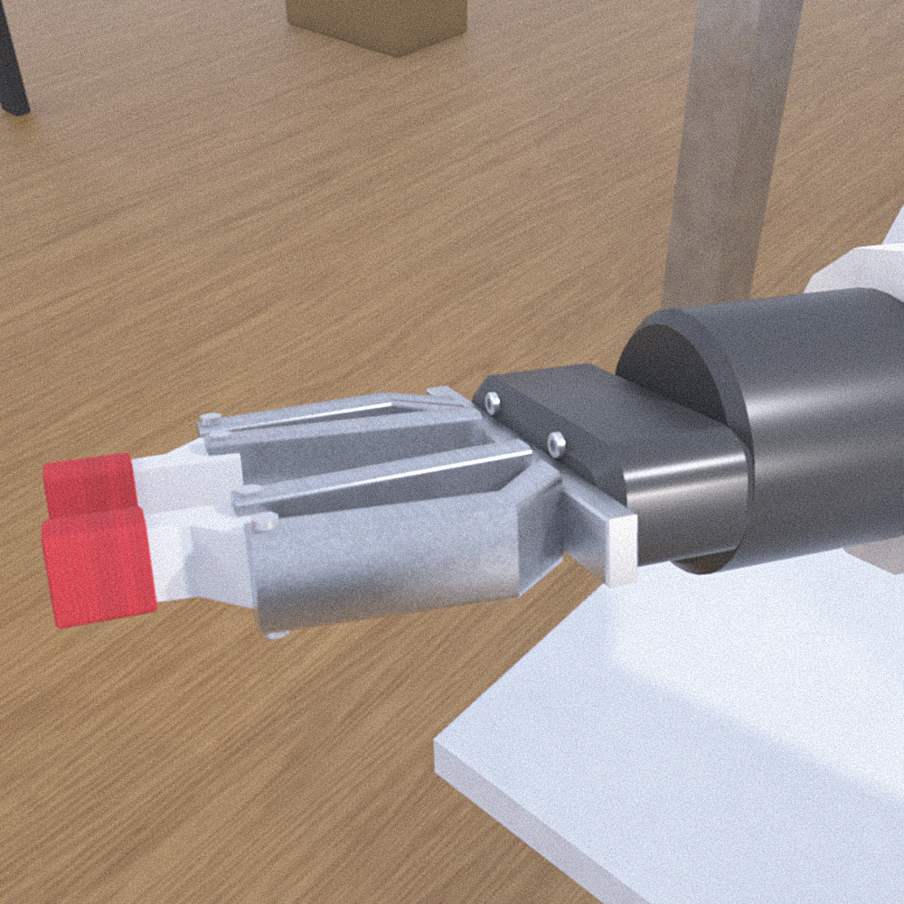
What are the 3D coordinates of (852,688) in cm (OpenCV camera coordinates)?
(19.3, 11.4, 53.0)

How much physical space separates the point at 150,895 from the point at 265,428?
1.037m

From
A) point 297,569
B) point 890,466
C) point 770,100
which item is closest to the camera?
point 297,569

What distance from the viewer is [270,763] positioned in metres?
1.251

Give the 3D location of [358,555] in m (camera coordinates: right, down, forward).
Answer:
(-0.015, 0.017, 0.179)

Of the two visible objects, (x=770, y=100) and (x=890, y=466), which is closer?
(x=890, y=466)

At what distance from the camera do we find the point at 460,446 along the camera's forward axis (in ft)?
0.770

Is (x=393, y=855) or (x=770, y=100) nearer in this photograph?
(x=393, y=855)

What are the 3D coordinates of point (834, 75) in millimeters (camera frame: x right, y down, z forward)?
(996, -980, 2858)

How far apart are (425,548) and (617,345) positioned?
175.3 centimetres

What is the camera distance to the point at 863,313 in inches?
9.18

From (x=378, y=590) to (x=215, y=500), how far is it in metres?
0.057

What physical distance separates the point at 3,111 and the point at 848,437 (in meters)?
2.924

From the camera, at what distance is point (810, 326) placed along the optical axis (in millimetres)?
227

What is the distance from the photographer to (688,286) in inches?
70.35

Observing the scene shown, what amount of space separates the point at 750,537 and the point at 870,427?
0.107 ft

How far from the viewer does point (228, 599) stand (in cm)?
18.8

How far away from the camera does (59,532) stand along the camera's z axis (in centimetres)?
18.1

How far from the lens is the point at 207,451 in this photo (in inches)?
8.84

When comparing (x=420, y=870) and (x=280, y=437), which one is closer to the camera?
(x=280, y=437)

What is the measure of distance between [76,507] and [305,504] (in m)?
0.051

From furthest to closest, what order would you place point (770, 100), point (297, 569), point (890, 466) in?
point (770, 100)
point (890, 466)
point (297, 569)

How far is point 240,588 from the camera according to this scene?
0.185 m
